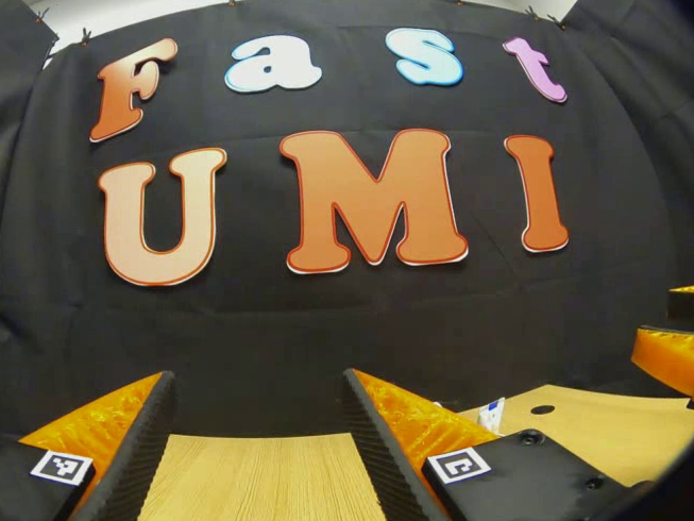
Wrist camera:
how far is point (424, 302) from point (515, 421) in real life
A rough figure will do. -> The real-world distance between point (515, 421) and point (424, 302) is approximately 0.35 meters.
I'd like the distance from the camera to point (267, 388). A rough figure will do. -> In this image, the depth of point (267, 388) is roughly 0.56 meters.
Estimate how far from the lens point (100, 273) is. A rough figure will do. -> The camera is separated from point (100, 273) by 0.55 meters.
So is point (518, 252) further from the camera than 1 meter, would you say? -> no
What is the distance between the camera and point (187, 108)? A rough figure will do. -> The camera is separated from point (187, 108) by 0.59 meters.
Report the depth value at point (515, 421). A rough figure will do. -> The depth at point (515, 421) is 0.55 meters.
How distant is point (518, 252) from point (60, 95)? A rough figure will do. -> A string stretched from point (60, 95) to point (518, 252) would measure 1.17 meters.
